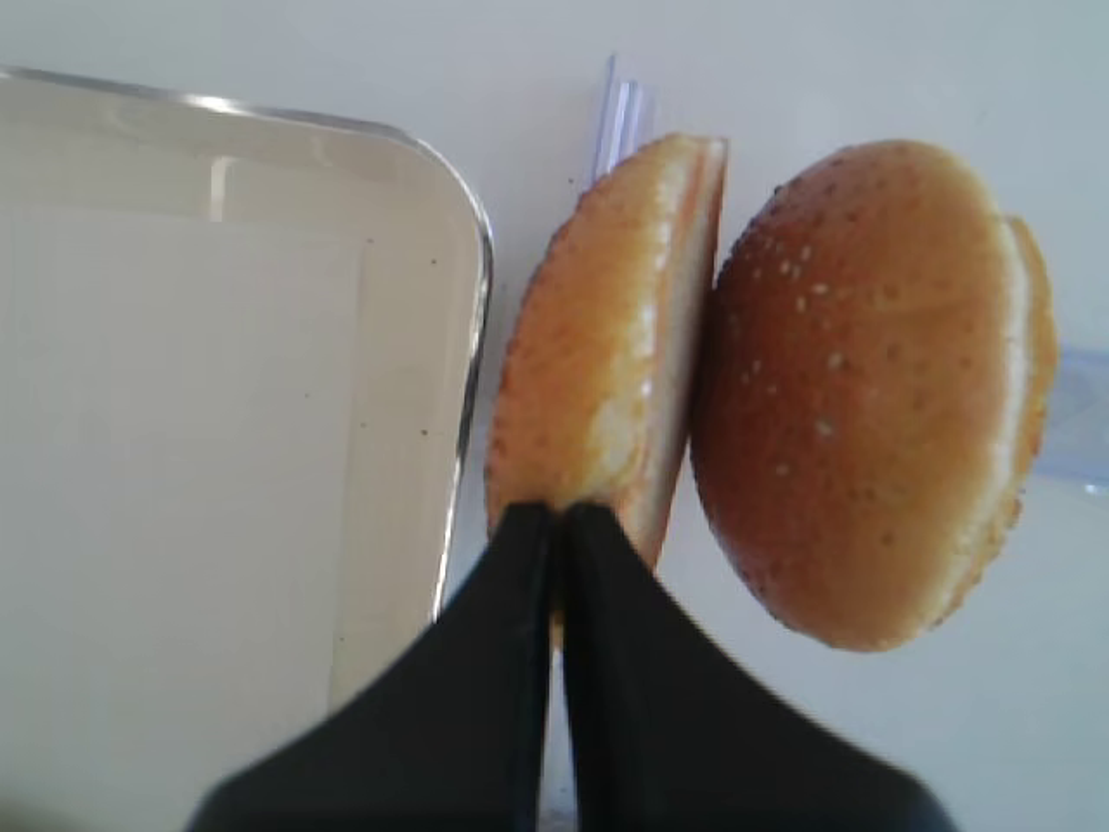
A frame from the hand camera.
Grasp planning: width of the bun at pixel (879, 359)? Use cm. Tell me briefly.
Close to 5.7 cm.
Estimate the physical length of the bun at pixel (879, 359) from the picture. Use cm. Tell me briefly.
8.5 cm or so.
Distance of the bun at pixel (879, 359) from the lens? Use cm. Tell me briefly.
About 12.8 cm from the camera.
